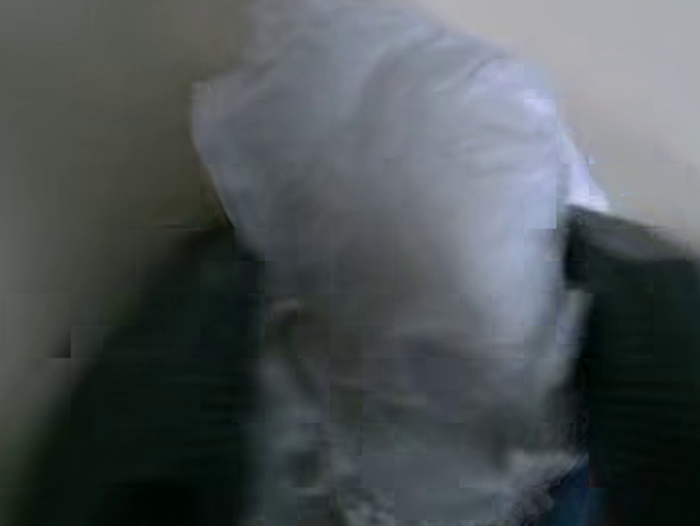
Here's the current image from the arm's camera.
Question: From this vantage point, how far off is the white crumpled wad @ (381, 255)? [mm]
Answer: 85 mm

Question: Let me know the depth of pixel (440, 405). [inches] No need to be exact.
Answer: 3 in

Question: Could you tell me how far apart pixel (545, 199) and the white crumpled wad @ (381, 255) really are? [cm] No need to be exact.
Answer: 2 cm

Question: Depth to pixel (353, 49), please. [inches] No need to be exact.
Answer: 4 in

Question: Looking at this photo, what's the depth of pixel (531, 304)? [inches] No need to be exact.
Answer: 3 in

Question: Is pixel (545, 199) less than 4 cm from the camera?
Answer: No

